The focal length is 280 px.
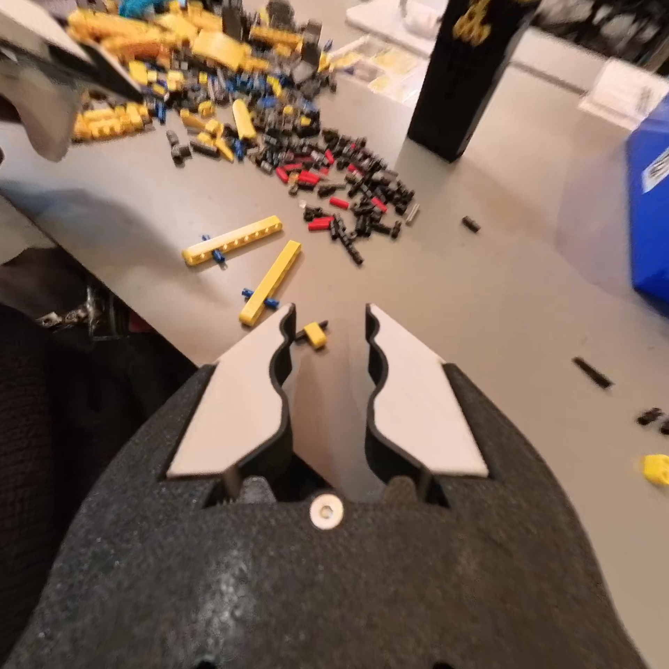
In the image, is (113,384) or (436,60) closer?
(113,384)

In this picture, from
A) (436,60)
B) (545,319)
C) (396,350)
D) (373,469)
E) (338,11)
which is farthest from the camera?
(338,11)

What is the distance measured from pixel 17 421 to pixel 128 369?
0.078 metres

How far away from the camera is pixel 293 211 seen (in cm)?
22.0

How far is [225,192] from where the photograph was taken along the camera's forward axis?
22.2cm

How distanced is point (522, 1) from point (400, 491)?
300 mm

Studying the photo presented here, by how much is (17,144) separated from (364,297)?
295mm

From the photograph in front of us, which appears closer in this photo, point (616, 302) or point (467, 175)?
point (616, 302)

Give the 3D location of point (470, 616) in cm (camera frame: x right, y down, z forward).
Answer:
(2.0, 4.1, 4.1)

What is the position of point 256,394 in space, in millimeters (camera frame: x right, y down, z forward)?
(-23, 18, 82)

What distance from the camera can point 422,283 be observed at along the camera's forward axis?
20.2 cm

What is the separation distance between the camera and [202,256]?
184 mm

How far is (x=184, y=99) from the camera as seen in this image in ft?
0.868

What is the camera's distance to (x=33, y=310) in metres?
0.243

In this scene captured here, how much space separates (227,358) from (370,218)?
171mm

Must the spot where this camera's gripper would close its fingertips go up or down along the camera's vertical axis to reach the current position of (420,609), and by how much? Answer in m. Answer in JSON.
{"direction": "down", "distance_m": 0.055}

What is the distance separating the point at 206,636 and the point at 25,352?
0.229 meters

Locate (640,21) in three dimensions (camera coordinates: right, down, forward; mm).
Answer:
(3095, -3158, 2834)

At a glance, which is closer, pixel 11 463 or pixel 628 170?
pixel 11 463

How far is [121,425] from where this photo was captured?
19.4cm

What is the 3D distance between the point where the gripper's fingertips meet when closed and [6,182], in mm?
257

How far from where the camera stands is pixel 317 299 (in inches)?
7.30

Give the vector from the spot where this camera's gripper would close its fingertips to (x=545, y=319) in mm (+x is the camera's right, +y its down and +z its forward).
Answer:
(149, 4, 46)

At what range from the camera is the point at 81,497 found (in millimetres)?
157

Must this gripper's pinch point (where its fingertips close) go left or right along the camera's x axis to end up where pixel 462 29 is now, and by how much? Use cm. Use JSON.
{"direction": "right", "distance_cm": 9.3}

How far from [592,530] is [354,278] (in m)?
0.187

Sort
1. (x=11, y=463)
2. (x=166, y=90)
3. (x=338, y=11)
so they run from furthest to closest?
1. (x=338, y=11)
2. (x=166, y=90)
3. (x=11, y=463)
